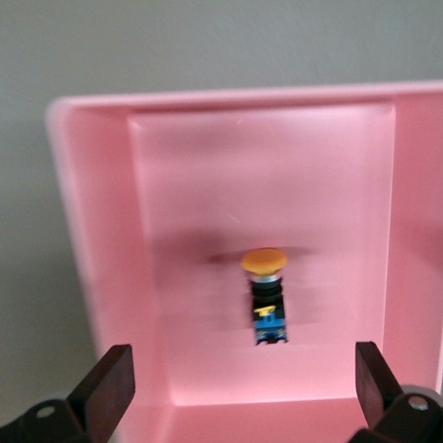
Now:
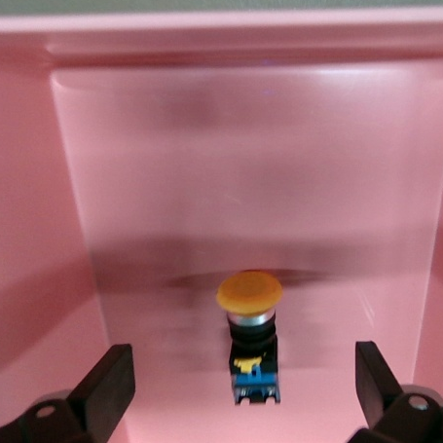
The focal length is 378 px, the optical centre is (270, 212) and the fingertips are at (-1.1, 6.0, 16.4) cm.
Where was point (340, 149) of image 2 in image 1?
[322, 163]
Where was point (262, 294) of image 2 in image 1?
[273, 260]
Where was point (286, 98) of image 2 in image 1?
[285, 131]
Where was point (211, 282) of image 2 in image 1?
[237, 258]
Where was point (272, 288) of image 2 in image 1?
[279, 256]
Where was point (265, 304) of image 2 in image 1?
[275, 266]
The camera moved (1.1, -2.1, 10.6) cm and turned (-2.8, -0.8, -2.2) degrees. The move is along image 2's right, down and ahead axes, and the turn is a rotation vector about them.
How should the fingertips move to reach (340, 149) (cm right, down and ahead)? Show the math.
Same point in image 1: (322, 163)
Lens distortion: small
Without the rotation = (322, 163) rotated by (2.8, 0.8, 2.2) degrees = (330, 146)
Disparity in x = 330 - 340 = -10 px
Pixels from centre = 330 - 270 = 60 px
Depth = (focal length · move right - pixels from centre · move ahead) / disparity = (378 · 1.1 - 60 · 10.6) / (-10) = (415.8 - 636) / (-10) = -220.2 / (-10) = 22.0 cm
Right of the camera = (x - centre x) · depth / focal length = (340 - 270) · 22.0 / 378 = 4.1 cm
Down from the camera = (y - centre y) · depth / focal length = (149 - 212) · 22.0 / 378 = -3.7 cm
Offset = (right, down, depth) - fingertips = (4.1, -3.7, 22.0) - (-1.1, 6.0, 16.4) = (5.2, -9.7, 5.6) cm
Between the fingers? no
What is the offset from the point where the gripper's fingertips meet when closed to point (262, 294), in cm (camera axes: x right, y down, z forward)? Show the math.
Same point in image 1: (273, 260)
Lens distortion: small
Without the rotation = (273, 260) rotated by (2.8, 0.8, 2.2) degrees = (277, 242)
Disparity in y = 242 - 294 = -52 px
Pixels from centre = 242 - 212 = 30 px
Depth = (focal length · move down - pixels from centre · move ahead) / disparity = (378 · (-2.1) - 30 · 10.6) / (-52) = (-793.8 - 318) / (-52) = -1111.8 / (-52) = 21.4 cm
Right of the camera = (x - centre x) · depth / focal length = (262 - 270) · 21.4 / 378 = -0.5 cm
Down from the camera = (y - centre y) · depth / focal length = (294 - 212) · 21.4 / 378 = 4.6 cm
Offset = (right, down, depth) - fingertips = (-0.5, 4.6, 21.4) - (-1.1, 6.0, 16.4) = (0.6, -1.4, 5.0) cm
Between the fingers? no
